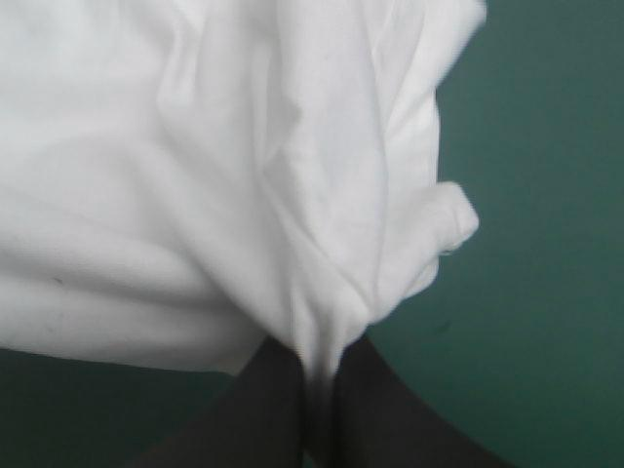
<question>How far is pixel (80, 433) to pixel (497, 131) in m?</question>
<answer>0.242 m</answer>
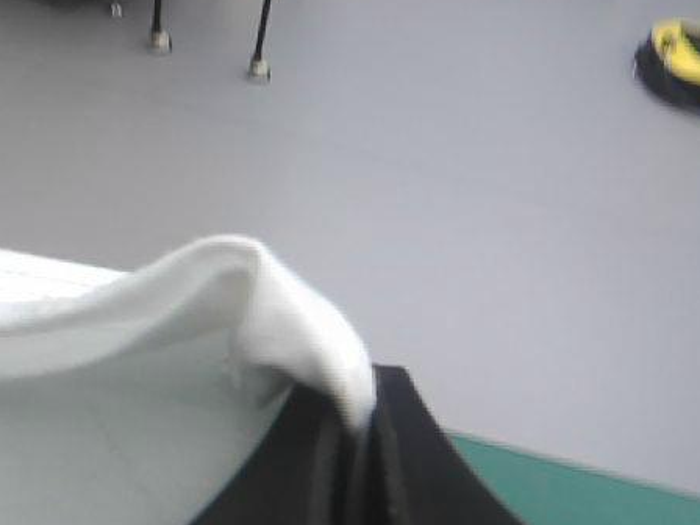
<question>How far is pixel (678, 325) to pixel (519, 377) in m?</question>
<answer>0.554 m</answer>
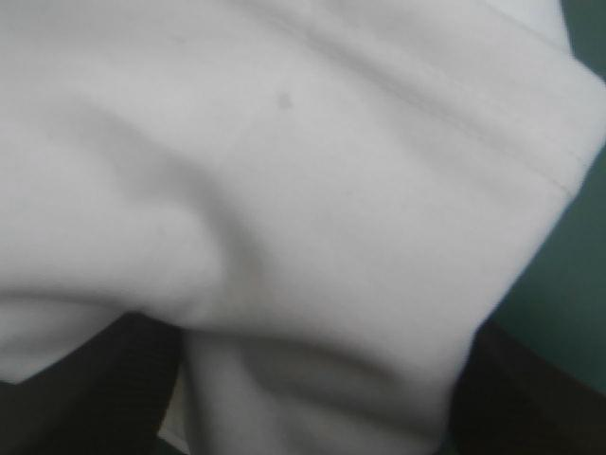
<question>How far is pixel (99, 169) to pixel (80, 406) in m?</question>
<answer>0.047 m</answer>
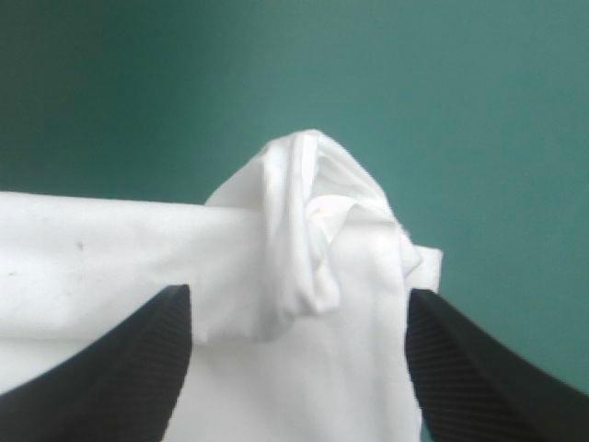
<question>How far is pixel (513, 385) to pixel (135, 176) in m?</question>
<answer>0.162 m</answer>
